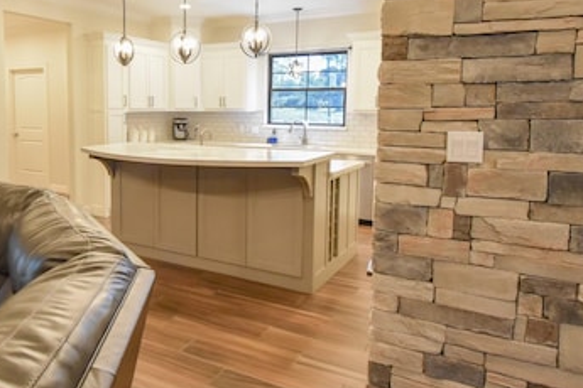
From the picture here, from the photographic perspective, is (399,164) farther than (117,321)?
Yes

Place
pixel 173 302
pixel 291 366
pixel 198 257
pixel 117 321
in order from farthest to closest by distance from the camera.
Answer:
1. pixel 198 257
2. pixel 173 302
3. pixel 291 366
4. pixel 117 321

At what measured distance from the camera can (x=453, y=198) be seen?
1915mm

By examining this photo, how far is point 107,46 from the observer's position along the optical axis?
218 inches

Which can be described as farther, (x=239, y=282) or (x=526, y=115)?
(x=239, y=282)

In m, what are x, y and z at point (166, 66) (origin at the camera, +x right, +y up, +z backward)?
(-1.76, 1.79, -6.58)

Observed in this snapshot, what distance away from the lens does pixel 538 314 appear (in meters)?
1.89

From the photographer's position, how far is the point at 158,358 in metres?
2.66

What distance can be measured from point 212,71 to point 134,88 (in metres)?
1.33

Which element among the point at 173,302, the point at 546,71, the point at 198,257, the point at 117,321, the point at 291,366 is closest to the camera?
the point at 117,321

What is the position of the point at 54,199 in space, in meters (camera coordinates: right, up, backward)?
(-1.11, -0.03, -2.16)

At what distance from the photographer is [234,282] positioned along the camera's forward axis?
12.6 feet

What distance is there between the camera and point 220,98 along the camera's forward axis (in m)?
6.99

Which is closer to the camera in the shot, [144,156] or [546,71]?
[546,71]

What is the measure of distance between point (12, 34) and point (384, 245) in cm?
633

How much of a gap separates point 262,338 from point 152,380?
75cm

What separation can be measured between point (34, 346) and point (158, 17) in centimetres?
669

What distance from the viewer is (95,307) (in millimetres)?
1017

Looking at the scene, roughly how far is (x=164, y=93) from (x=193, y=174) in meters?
3.17

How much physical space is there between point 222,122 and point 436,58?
5.78 metres

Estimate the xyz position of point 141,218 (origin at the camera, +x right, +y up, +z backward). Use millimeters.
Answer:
(-1345, -218, -4243)

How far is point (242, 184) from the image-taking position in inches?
148

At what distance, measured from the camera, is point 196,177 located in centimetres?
390
